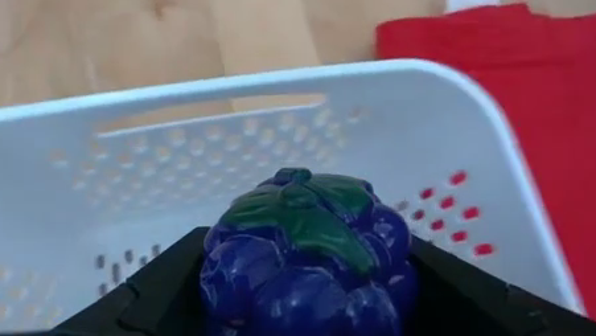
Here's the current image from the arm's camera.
Which lies at a shorter distance from the camera: the spot at (329, 17) or the spot at (85, 252)? Use a full sentence.
Between the spot at (329, 17) and the spot at (85, 252), the one closer to the camera is the spot at (85, 252).
I want to know how far the spot at (91, 74) is from the camera. Give it in cm. Roughly is fine. Use a full sentence.
The depth of the spot at (91, 74) is 19 centimeters.
What's the depth of the spot at (501, 42) in this frame in cm? Roughly is fine. Use a full sentence.
From the viewpoint of this photo, the spot at (501, 42) is 21 centimeters away.
Tell me the distance from the camera to the spot at (52, 103). Give it in cm. Roughly is fine. Use a full sentence.
The distance between the camera and the spot at (52, 103) comes out to 10 centimeters.
How far back from the lens is the spot at (560, 158) in cm? Roughly is fine. Use a full sentence.
From the viewpoint of this photo, the spot at (560, 158) is 20 centimeters away.
From the camera, how far is the spot at (106, 41) in cm? Roughly is fine. Use a full sentence.
The spot at (106, 41) appears at a camera distance of 20 centimeters.
